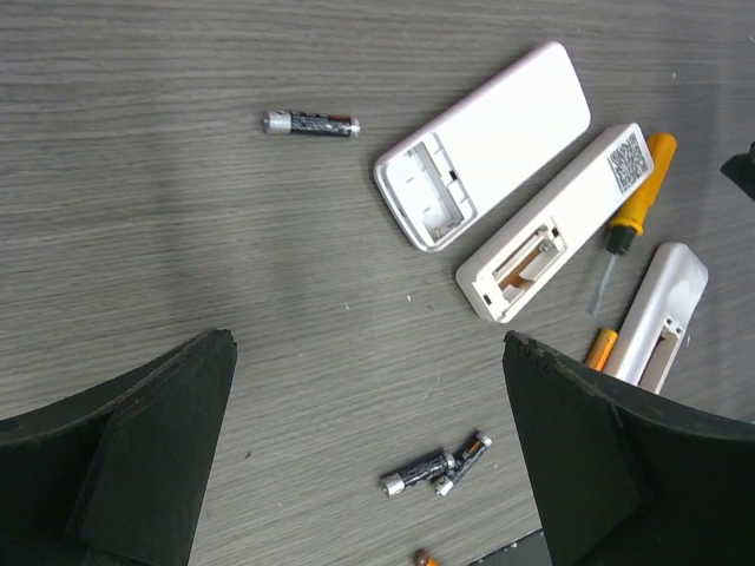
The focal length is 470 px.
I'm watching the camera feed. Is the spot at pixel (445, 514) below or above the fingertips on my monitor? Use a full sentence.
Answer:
The spot at pixel (445, 514) appears below the fingertips in the picture.
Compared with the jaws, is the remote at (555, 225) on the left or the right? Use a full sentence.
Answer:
The remote at (555, 225) lies to the gripper's right.
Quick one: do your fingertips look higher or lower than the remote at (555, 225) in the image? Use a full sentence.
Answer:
The fingertips are lower in the image.
